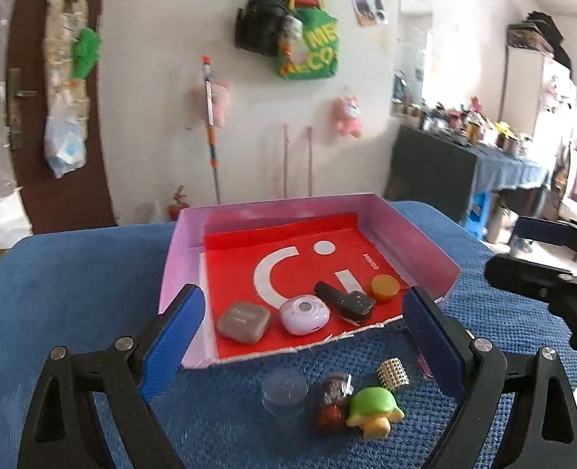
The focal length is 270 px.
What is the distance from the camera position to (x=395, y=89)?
55.89 inches

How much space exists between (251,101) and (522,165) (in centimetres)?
170.3

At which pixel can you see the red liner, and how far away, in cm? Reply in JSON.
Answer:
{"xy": [304, 250], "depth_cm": 40.5}

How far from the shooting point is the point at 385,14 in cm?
111.7

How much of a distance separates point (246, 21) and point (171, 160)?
830 millimetres

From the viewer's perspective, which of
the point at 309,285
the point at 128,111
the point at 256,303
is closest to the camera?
the point at 256,303

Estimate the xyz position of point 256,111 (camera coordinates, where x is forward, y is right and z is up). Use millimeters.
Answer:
(1303, -178, 650)

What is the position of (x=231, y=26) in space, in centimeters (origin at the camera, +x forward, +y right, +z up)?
(102.1, -30.6, 103.9)

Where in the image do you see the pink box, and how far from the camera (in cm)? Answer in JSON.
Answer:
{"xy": [192, 236], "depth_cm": 38.9}

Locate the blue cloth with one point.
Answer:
[67, 284]

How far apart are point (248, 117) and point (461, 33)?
174.3 centimetres

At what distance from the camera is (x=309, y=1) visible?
0.952 meters

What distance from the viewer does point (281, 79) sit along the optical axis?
1.241 metres

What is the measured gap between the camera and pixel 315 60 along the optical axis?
3.585 feet

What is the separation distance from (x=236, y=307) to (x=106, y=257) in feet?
0.840

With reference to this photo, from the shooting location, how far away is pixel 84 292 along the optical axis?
290 millimetres

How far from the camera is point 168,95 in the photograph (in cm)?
113.8

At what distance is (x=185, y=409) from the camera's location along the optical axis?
190 millimetres

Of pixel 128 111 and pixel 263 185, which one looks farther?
pixel 263 185

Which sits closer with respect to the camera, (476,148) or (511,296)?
(511,296)
